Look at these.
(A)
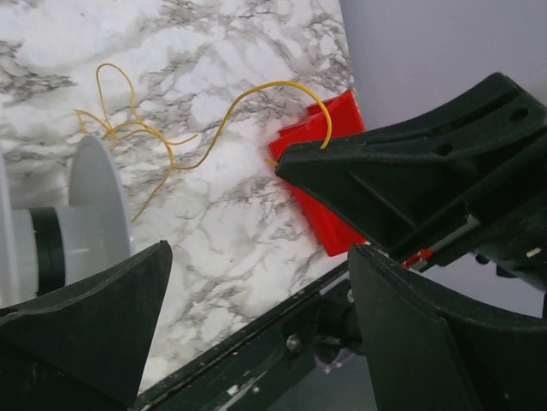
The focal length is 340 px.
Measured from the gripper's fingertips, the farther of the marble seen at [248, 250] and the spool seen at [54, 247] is the marble.
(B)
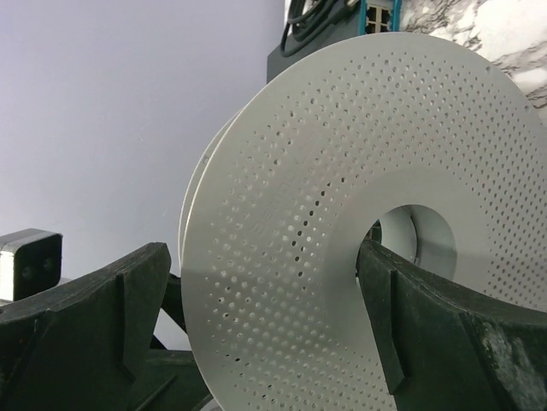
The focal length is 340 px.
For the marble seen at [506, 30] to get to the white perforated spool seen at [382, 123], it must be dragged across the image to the left.
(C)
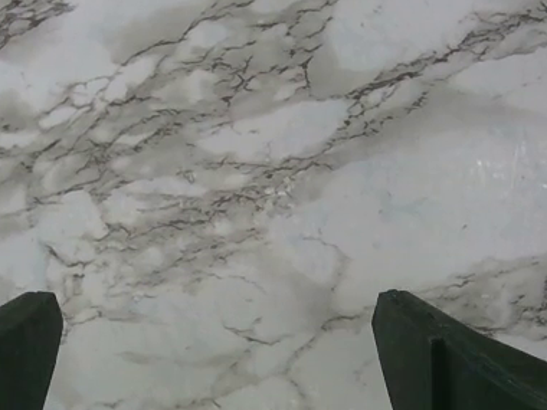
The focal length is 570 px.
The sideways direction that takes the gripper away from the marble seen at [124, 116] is right.
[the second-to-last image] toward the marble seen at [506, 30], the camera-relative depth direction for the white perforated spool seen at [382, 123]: farther
